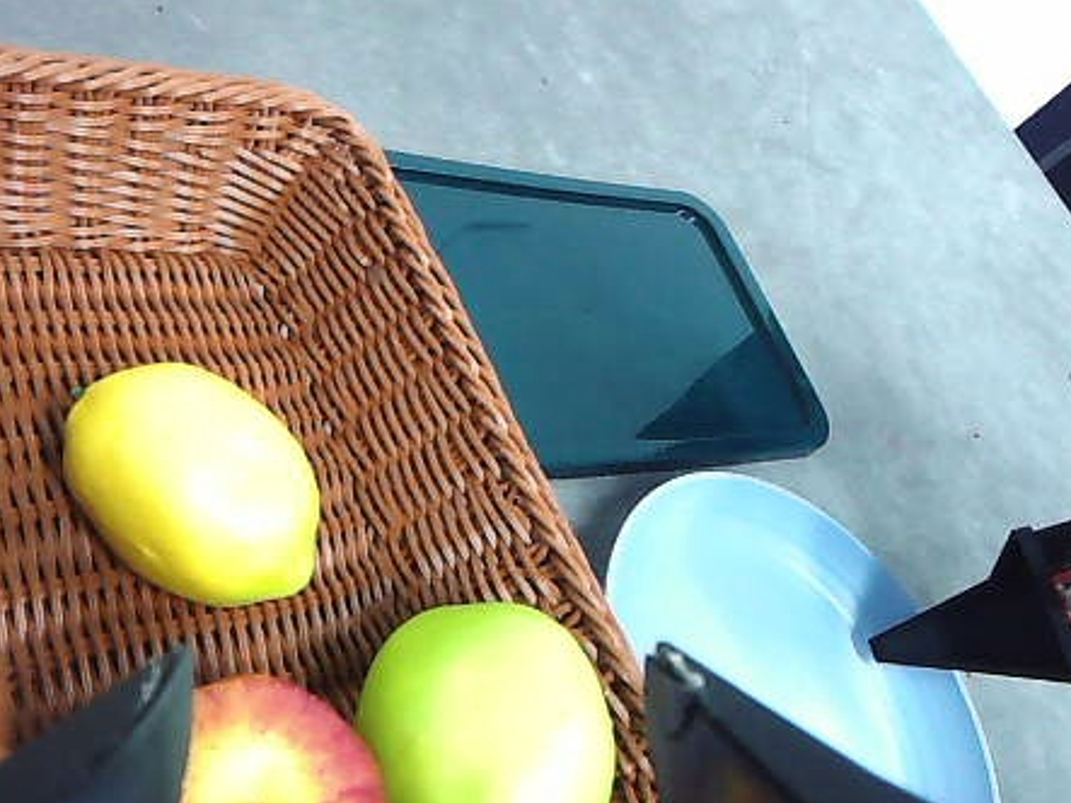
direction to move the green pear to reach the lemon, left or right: left
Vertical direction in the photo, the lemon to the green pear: down.
